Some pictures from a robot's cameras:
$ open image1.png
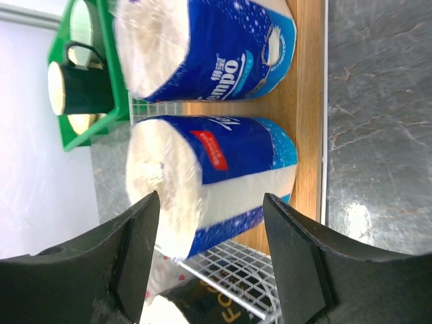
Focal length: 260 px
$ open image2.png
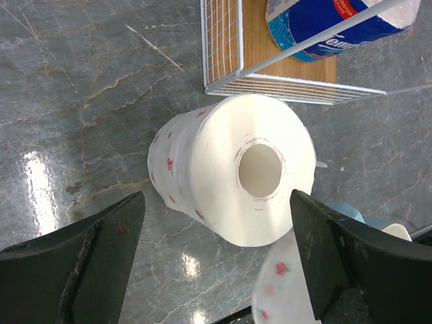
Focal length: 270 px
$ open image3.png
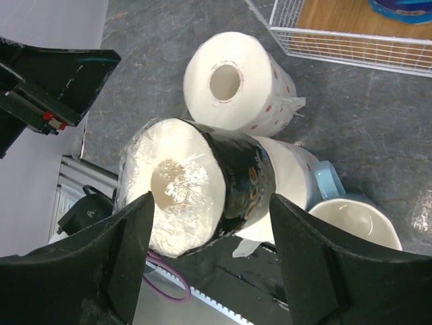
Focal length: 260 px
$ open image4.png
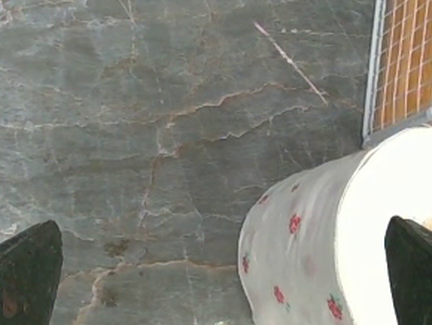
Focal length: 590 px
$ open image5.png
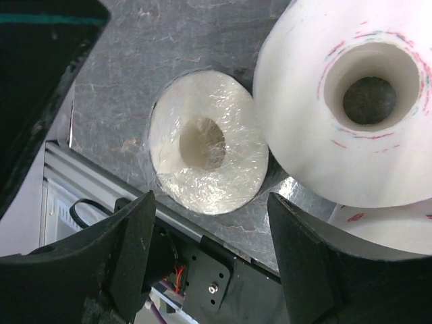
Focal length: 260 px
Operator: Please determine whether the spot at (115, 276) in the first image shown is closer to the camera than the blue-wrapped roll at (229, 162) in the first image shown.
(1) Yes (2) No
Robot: 1
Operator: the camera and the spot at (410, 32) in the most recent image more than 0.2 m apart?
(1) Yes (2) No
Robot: 2
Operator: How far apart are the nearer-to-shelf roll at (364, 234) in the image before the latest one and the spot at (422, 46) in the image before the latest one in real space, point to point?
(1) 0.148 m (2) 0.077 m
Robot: 1
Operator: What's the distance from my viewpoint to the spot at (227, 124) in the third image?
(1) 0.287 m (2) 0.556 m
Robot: 1
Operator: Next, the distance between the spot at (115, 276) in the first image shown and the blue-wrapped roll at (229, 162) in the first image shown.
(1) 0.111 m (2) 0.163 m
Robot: 1
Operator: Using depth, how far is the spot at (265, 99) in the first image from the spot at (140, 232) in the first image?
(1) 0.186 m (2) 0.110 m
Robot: 1
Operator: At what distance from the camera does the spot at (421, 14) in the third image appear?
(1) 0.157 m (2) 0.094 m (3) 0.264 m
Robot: 3
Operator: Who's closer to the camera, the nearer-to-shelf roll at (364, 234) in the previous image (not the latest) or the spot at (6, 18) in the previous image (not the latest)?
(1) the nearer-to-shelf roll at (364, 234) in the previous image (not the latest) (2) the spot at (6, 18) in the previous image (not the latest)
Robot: 1
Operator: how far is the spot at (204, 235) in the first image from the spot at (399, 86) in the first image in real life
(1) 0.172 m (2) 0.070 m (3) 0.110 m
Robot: 1
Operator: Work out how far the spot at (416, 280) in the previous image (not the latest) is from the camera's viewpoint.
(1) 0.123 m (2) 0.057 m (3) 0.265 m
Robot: 1
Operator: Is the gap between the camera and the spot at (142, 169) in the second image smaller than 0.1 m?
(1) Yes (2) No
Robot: 2
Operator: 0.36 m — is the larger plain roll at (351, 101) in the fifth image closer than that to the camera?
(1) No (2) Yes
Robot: 2
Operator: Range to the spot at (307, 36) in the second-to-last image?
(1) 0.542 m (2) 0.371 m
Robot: 2
